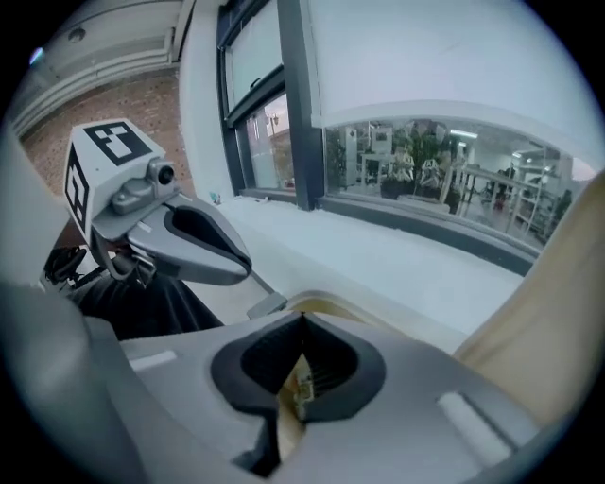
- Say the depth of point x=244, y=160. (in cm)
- about 107.4 centimeters
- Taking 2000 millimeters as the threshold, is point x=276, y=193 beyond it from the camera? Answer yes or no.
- no
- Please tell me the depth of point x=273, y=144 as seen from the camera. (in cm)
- about 78.5 centimeters
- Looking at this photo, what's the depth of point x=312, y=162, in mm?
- about 554 millimeters
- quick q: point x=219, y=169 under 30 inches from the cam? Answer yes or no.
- no
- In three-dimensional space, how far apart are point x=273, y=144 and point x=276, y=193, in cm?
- about 32.5 centimeters
